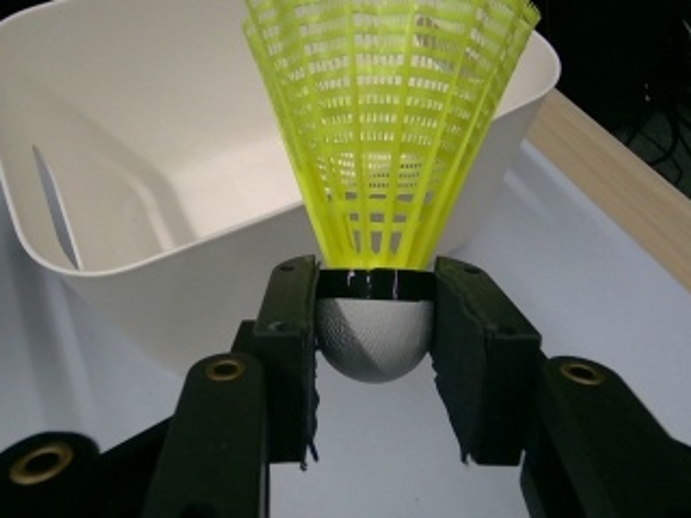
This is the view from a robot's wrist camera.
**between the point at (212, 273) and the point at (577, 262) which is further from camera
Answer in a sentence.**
The point at (577, 262) lies farther out.

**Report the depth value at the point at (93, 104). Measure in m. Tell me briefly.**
Looks like 0.292m.

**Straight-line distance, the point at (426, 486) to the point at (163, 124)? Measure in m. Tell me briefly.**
~0.293m

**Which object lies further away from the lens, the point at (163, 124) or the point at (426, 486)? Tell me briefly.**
The point at (163, 124).

